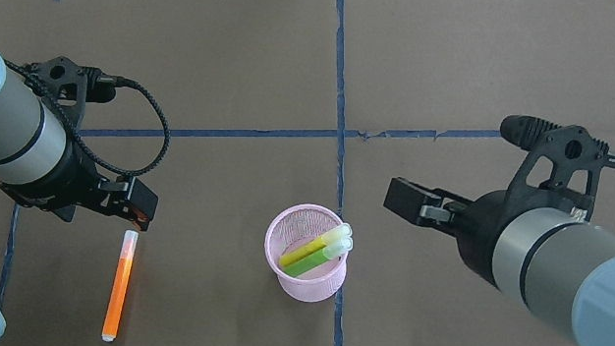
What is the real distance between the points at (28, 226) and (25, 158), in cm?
30.7
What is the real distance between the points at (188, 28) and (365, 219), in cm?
37.1
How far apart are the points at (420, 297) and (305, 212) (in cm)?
17.3
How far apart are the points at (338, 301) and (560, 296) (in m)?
0.434
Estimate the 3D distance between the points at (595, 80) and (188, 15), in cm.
57.1
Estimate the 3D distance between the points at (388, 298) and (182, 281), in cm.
24.9
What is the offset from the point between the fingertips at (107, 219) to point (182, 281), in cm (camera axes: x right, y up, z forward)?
7.4, -7.5, 4.4
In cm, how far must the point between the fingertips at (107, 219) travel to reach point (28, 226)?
14.0
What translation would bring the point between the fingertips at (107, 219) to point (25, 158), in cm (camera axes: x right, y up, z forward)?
0.5, 5.2, -20.5
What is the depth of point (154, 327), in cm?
80.6
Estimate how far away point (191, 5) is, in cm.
97.3
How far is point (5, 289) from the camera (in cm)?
82.0
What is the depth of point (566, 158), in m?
0.503
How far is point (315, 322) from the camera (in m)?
0.810
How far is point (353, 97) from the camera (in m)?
0.916
